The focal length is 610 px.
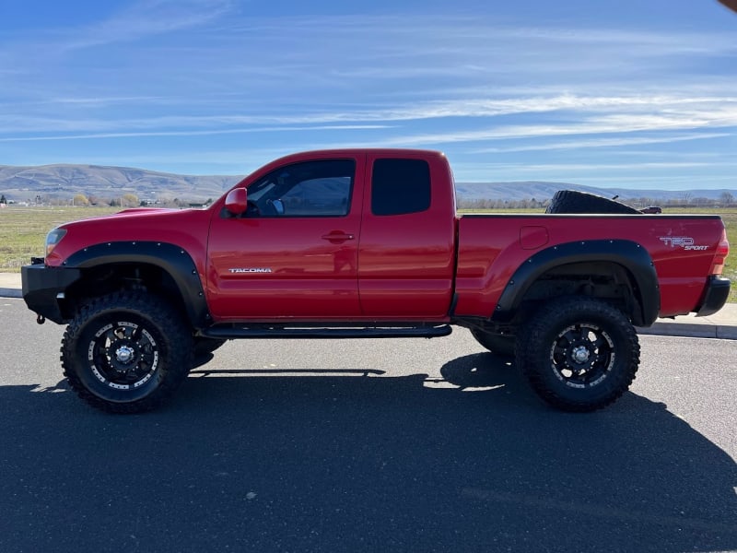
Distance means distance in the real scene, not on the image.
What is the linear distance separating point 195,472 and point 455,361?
330cm

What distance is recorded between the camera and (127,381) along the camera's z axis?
504 cm

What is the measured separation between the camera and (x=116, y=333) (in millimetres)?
5070

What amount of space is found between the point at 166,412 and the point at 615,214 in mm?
4086

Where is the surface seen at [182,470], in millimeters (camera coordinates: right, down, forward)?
(-1184, 1237, 3895)

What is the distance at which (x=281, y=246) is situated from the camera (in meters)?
4.94

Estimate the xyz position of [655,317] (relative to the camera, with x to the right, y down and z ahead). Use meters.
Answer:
(2.38, 0.34, 5.05)

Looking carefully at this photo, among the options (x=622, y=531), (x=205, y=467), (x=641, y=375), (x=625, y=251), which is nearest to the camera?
(x=622, y=531)

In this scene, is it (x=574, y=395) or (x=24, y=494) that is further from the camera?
(x=574, y=395)

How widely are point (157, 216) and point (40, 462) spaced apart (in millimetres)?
2021

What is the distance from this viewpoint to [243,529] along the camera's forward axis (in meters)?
3.21

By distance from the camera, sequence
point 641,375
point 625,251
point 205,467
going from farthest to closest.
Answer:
point 641,375 > point 625,251 > point 205,467

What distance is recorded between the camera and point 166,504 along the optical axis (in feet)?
11.4

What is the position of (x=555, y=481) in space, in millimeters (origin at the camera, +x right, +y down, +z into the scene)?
(1145, 1258, 3748)

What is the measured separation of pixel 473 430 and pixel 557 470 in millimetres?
776

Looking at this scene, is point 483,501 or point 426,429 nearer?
point 483,501

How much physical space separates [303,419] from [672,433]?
275cm

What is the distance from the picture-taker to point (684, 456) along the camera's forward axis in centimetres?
411

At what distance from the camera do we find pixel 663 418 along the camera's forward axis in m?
4.80

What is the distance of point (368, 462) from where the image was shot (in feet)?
13.2

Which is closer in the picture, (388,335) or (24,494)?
(24,494)

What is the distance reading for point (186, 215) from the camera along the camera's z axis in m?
4.97

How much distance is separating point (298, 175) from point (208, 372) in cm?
225
